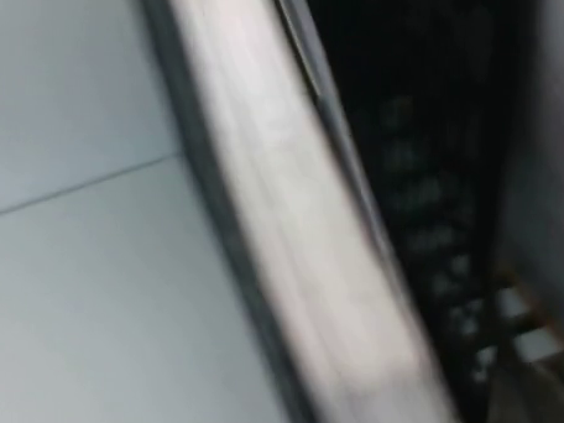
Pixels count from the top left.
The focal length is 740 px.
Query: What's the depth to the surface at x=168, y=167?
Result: Estimated at 44.1 centimetres.
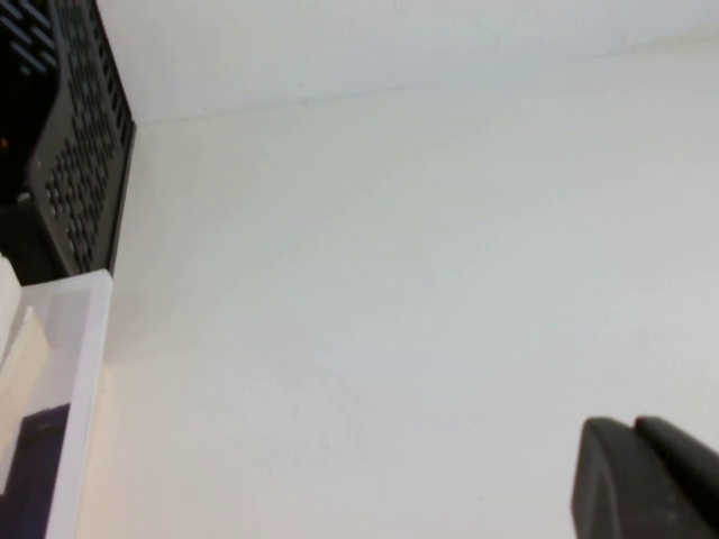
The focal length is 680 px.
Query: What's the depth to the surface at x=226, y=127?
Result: Estimated at 55.6 centimetres.
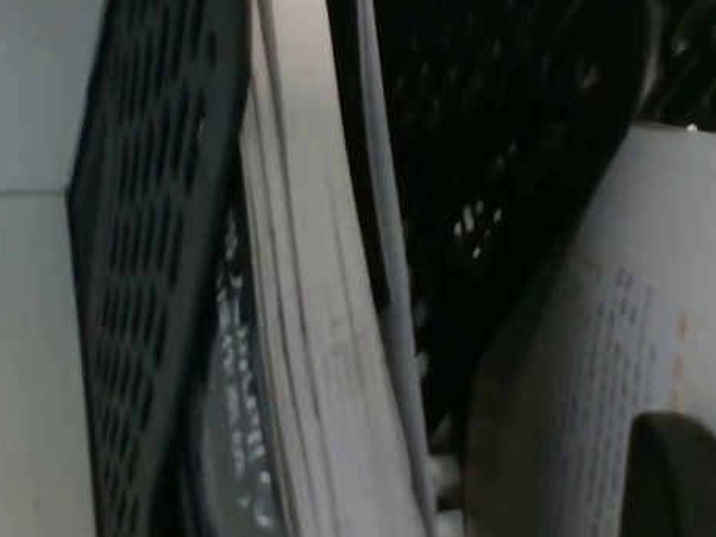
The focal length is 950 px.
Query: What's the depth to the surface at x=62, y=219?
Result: Estimated at 43.4 centimetres.
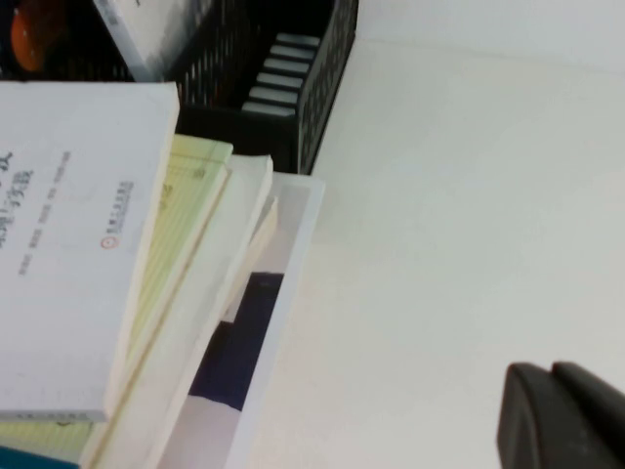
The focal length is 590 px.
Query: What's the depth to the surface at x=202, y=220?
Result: Estimated at 28.8 centimetres.
